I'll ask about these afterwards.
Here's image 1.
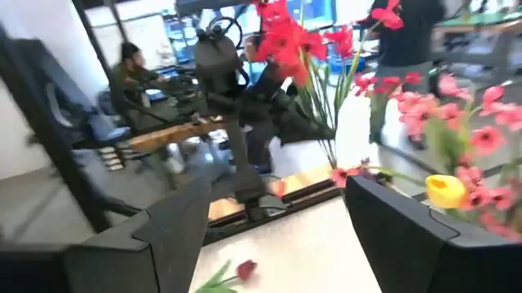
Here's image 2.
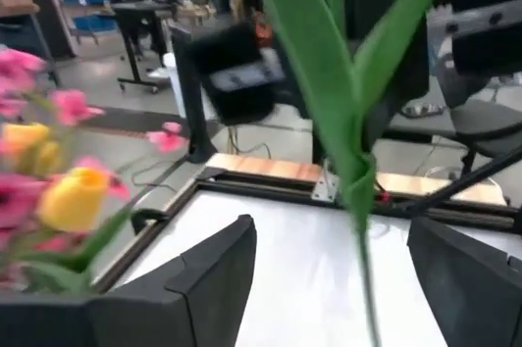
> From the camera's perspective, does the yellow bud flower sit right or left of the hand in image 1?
right
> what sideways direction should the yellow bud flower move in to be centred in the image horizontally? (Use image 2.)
right
